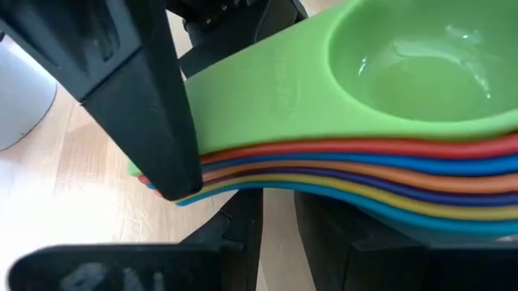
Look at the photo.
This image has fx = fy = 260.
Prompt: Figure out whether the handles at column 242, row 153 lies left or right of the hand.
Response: left

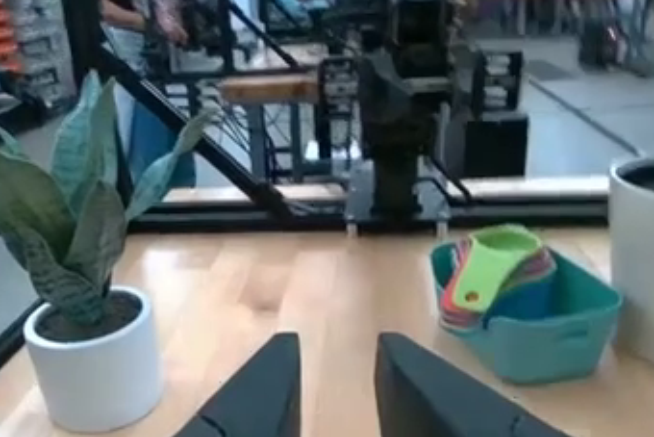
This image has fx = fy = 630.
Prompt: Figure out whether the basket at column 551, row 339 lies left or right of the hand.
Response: right

